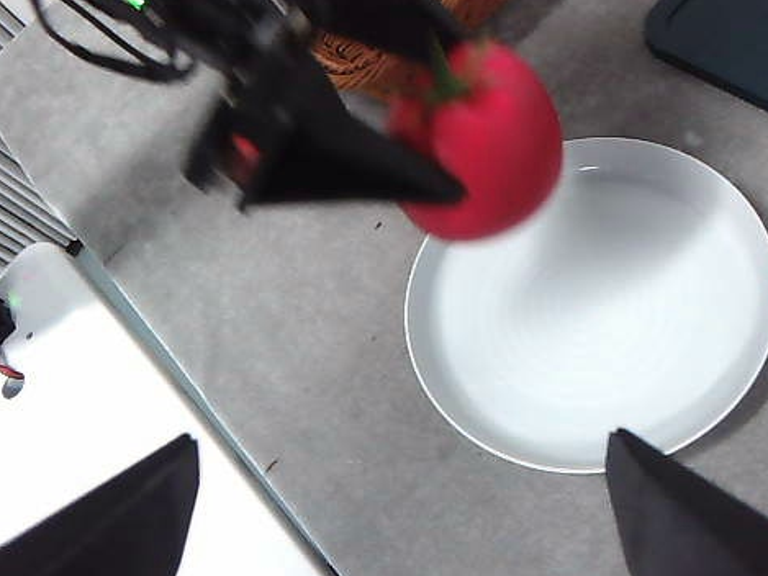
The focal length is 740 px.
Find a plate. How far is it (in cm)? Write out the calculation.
Location: (637, 331)
Opposite edges: (445, 418), (754, 208)
Size in pixels = √((754 − 445)² + (418 − 208)²) = 374 px
Real size ≈ 18.3 cm
Depth = focal length × real size / size in pixels = 740 × 18.3 / 374 = 36.2 cm
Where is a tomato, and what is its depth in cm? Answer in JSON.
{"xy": [485, 139], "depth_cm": 27.3}
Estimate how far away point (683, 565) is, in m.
0.095
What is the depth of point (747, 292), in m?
0.355
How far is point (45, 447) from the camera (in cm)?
48.1
